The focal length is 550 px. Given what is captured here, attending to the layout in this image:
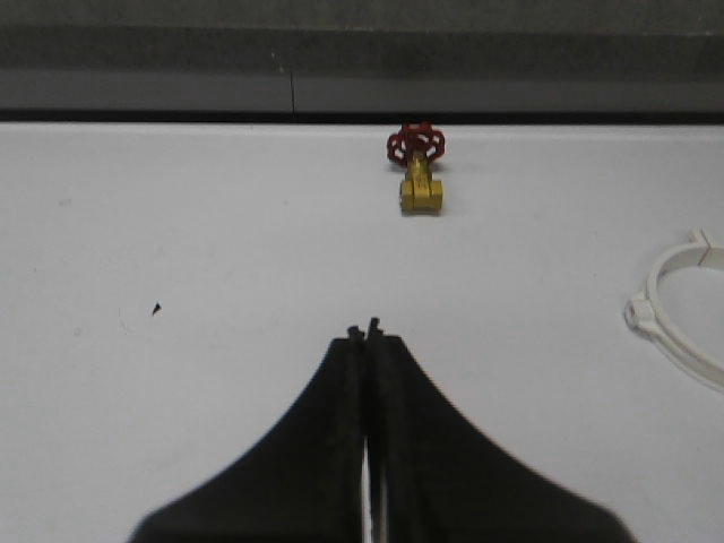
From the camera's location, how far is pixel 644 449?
32.6 cm

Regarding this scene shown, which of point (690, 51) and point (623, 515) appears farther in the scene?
point (690, 51)

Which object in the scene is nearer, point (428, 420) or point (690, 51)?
point (428, 420)

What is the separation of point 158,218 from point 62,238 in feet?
0.239

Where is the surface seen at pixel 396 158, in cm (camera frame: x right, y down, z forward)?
(3.0, -7.9, 49.8)

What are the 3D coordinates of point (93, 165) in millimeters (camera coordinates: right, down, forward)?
(-244, -73, 506)

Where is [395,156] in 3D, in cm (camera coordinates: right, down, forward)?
(2.9, -8.1, 49.8)

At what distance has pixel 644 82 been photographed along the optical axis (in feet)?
1.756

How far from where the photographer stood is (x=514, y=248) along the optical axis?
0.442 m

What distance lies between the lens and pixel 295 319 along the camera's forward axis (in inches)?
15.33

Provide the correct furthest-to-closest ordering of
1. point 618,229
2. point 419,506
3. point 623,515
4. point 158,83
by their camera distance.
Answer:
1. point 158,83
2. point 618,229
3. point 623,515
4. point 419,506

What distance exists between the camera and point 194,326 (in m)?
0.383

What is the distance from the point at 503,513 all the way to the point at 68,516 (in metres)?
0.313

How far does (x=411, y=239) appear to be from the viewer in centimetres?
44.8

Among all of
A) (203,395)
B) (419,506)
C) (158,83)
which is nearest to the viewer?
(419,506)

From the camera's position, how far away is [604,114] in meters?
0.563

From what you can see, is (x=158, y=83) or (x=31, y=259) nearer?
(x=31, y=259)

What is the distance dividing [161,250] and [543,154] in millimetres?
353

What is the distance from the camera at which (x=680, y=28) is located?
488 millimetres

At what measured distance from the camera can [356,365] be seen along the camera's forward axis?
109 millimetres

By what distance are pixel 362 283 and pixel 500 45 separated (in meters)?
0.255

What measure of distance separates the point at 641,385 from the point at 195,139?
16.86 inches

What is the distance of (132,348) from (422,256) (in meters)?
0.218
